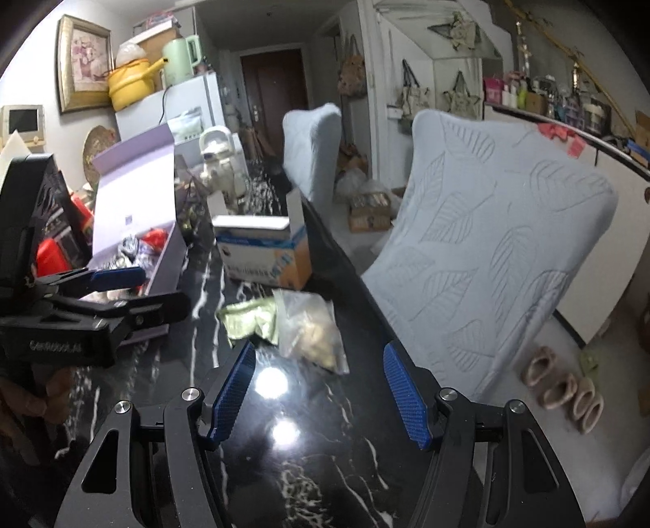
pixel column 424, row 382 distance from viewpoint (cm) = 8.1
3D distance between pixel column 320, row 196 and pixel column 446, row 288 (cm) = 38.3
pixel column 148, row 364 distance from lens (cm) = 22.3
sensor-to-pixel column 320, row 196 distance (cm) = 63.3
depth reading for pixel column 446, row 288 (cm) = 41.8
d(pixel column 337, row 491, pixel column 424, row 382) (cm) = 12.9
